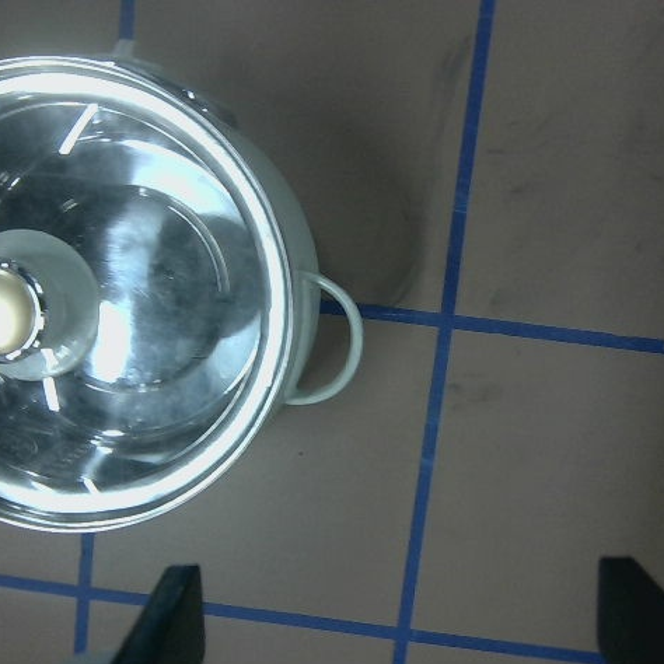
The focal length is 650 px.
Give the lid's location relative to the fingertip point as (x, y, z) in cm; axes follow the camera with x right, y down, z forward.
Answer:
-16.1, -4.4, 13.1
